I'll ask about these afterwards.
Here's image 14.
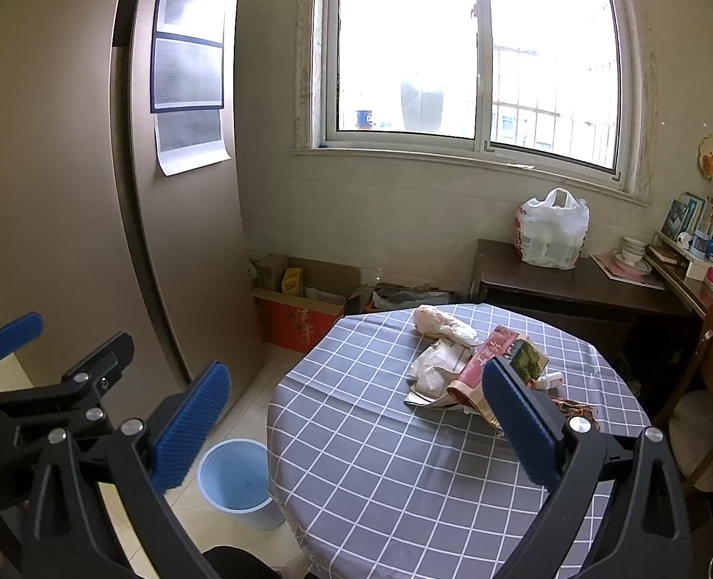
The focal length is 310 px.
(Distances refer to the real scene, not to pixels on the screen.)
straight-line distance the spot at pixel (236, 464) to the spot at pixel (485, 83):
167.5 centimeters
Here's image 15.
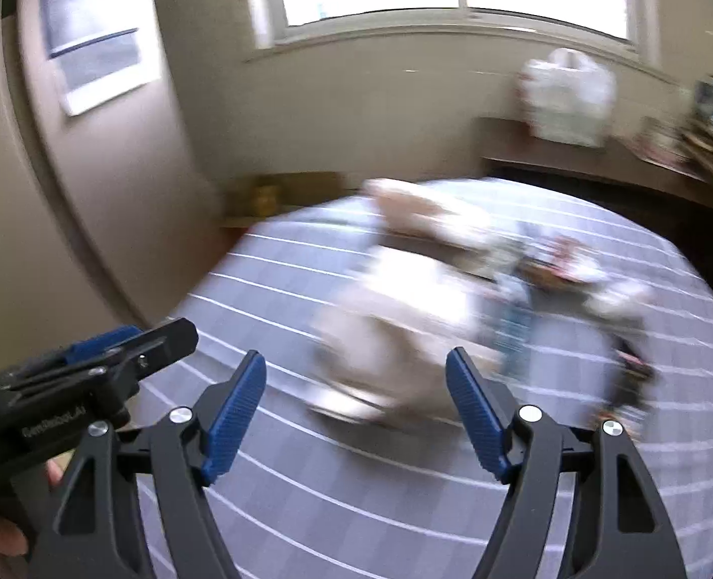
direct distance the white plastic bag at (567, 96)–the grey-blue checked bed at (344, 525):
93.3 centimeters
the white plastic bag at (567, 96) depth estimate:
54.4 centimeters
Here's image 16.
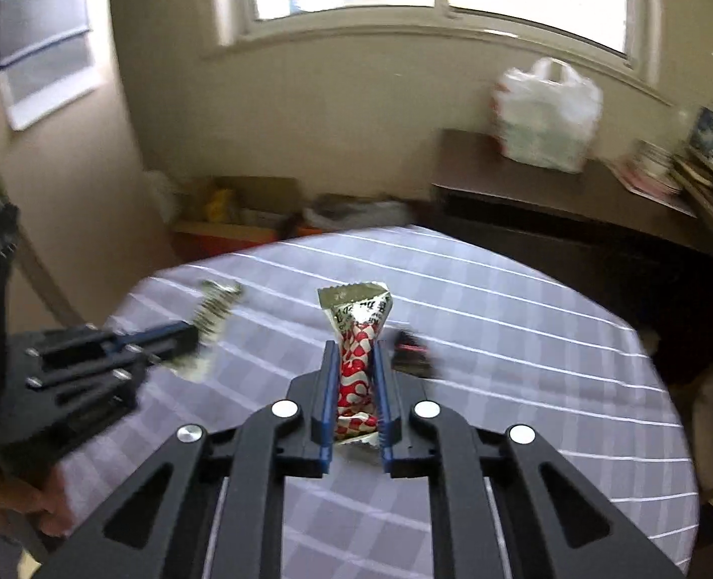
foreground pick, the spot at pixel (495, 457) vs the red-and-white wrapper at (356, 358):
the spot at pixel (495, 457)
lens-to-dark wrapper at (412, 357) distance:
19.7 centimeters
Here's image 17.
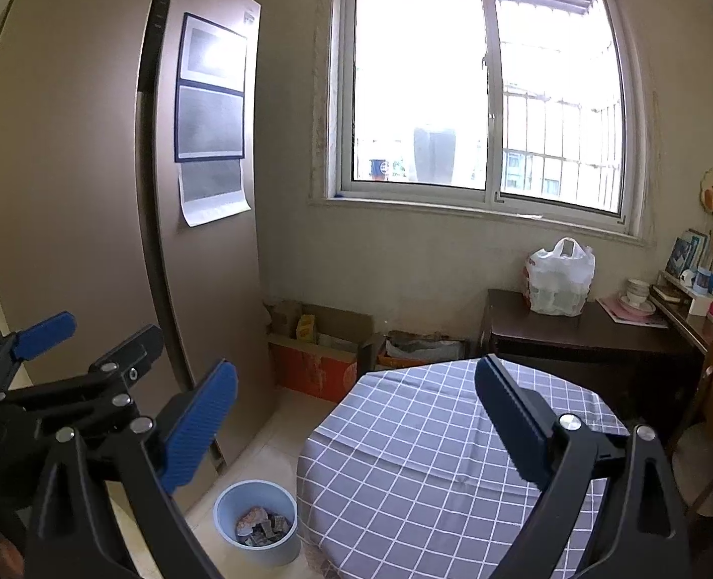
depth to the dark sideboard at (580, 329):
86.5 centimeters
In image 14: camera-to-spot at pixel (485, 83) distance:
98.3 centimeters
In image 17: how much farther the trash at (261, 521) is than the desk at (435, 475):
38.7 centimeters
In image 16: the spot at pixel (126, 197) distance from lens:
71.0 centimeters
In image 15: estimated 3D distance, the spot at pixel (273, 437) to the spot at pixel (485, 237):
22.0 centimeters
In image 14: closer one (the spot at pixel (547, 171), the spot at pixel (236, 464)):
the spot at pixel (236, 464)
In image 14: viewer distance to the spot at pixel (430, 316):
50.8 centimeters
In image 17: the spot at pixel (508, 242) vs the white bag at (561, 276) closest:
the white bag at (561, 276)
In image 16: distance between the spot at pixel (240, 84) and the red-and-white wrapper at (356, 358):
111.3 centimeters
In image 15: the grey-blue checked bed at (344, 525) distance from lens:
13.2 centimeters
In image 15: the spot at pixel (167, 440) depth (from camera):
5.8 centimeters
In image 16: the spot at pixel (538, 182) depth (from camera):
55.7 centimeters
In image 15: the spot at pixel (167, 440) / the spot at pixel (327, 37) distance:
113.0 centimeters
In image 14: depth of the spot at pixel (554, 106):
95.2 centimeters
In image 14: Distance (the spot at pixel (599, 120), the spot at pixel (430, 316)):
129.4 centimeters
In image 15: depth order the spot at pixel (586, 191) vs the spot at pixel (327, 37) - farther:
the spot at pixel (327, 37)
